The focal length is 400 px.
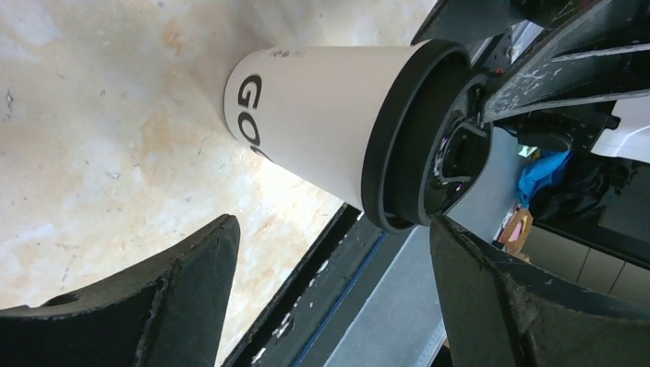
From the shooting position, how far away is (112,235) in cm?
20.5

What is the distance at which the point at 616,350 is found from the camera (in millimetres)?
51

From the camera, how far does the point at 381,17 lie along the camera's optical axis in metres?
0.307

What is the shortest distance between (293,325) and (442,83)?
28.1 cm

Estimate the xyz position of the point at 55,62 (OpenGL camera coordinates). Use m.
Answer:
(-0.108, 0.049, -0.159)

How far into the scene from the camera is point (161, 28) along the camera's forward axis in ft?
0.608

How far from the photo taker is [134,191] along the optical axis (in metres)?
0.205

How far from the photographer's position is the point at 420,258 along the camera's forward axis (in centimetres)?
55.0

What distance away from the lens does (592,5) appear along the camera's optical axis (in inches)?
5.92

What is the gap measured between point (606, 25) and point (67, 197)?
0.814 feet

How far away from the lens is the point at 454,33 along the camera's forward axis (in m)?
0.223

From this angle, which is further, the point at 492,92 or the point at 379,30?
the point at 379,30

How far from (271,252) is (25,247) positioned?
0.163 meters

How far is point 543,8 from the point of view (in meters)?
0.219

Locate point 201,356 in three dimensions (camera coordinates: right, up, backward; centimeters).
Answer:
(-3.3, -4.7, -11.0)

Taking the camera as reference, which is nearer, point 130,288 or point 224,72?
point 130,288

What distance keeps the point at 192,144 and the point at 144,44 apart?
5.8 cm

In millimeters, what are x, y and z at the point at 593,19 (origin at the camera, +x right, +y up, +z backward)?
(111, 68, -160)

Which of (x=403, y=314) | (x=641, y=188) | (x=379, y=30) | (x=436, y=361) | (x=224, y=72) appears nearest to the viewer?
(x=224, y=72)

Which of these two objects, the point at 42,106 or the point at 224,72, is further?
the point at 224,72

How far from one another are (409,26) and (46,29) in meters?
0.272

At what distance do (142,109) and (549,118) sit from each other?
381mm

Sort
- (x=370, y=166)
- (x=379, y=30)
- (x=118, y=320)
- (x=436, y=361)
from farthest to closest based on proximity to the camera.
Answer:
(x=436, y=361) > (x=379, y=30) > (x=370, y=166) > (x=118, y=320)
